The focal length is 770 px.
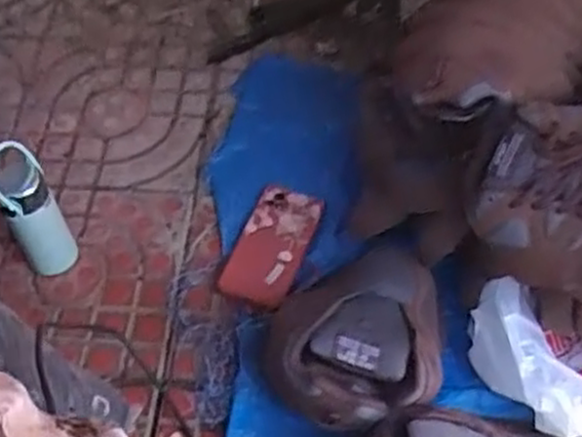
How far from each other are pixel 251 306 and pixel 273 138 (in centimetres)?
25.8

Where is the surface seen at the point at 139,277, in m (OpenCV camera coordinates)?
(-0.175, 0.068, 0.888)

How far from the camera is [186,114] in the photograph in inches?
41.84

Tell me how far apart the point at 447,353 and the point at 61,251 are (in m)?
0.446

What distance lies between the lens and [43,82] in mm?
1155

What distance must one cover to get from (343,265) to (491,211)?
9.09 inches

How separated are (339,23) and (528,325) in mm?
567

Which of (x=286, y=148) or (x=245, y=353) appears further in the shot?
(x=286, y=148)

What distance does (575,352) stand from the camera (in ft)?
2.698

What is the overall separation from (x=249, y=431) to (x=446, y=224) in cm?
28.0

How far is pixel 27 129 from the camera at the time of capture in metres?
1.083

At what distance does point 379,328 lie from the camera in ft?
2.373

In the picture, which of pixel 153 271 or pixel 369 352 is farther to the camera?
pixel 153 271

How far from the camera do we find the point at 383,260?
0.809m

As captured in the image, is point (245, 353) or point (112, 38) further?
point (112, 38)

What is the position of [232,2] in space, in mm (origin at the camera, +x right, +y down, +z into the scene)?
(-92, -341, 1209)

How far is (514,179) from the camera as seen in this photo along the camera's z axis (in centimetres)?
66.5

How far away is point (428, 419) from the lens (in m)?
0.681

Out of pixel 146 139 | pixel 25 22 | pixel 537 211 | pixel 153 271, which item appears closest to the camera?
pixel 537 211

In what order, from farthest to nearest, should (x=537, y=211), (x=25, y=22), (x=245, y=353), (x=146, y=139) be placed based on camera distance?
(x=25, y=22)
(x=146, y=139)
(x=245, y=353)
(x=537, y=211)

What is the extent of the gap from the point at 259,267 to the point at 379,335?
0.685 ft

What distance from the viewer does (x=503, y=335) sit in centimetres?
78.7

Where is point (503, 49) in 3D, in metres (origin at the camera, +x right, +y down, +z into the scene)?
(0.204, -0.162, 0.739)
